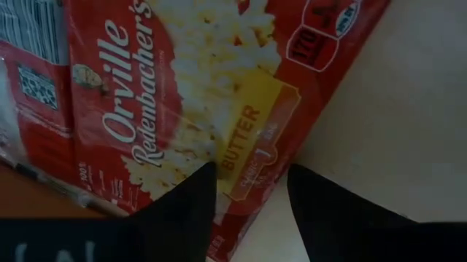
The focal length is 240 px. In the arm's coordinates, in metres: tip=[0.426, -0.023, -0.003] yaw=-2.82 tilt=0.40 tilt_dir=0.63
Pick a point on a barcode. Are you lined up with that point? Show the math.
Barcode: pixel (33, 29)
Going straight down, the gripper lands at: (256, 174)
Gap right in the image: about -0.096 m
Gap up in the image: about 0.061 m
Image right, in the arm's axes = (cos(yaw), sin(yaw)) = (cos(-2.82), sin(-2.82)) = (-0.949, -0.316)
Image up, in the arm's axes = (-sin(yaw), cos(yaw)) = (0.316, -0.949)
Move = gap right * image right + gap up * image up = -0.096 * (-0.949, -0.316) + 0.061 * (0.316, -0.949) = (0.110, -0.028) m
Goal = tip + move = (0.426, -0.023) + (0.110, -0.028) = (0.536, -0.051) m
Distance to move = sqrt(0.110^2 + (-0.028)^2) = 0.114 m
Lined up (within 0.02 m)? 0.114 >= 0.02, so no
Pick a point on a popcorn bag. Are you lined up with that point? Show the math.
Popcorn bag: pixel (206, 76)
Going straight down, the gripper lands at: (256, 174)
Gap right in the image: about -0.018 m
Gap up in the image: about 0.046 m
Image right, in the arm's axes = (cos(yaw), sin(yaw)) = (cos(-2.82), sin(-2.82)) = (-0.949, -0.316)
Image up, in the arm's axes = (-sin(yaw), cos(yaw)) = (0.316, -0.949)
Move = gap right * image right + gap up * image up = -0.018 * (-0.949, -0.316) + 0.046 * (0.316, -0.949) = (0.032, -0.038) m
Goal = tip + move = (0.426, -0.023) + (0.032, -0.038) = (0.458, -0.061) m
Distance to move = sqrt(0.032^2 + (-0.038)^2) = 0.050 m
Lined up (within 0.02 m)? 0.050 >= 0.02, so no
